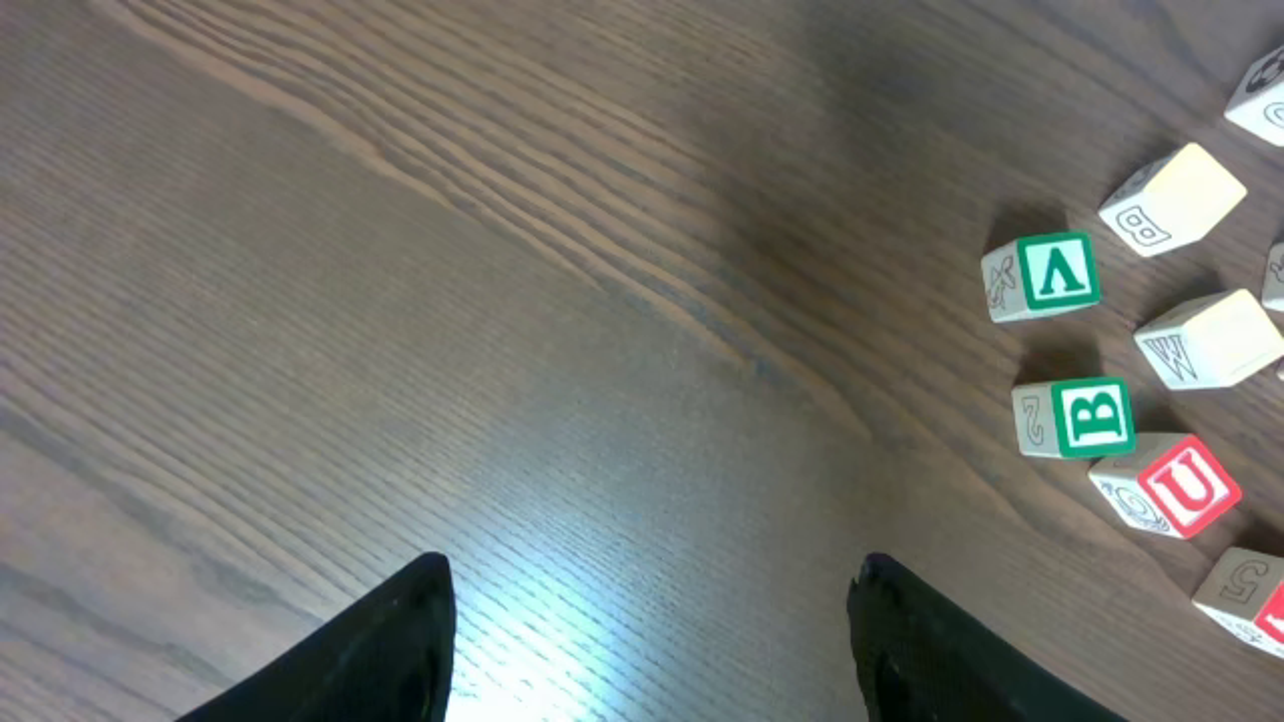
| the red-faced cube @ (1170, 490) span across | 1.6in |
| the red-faced cube @ (1170, 490) range from camera | 9.9in |
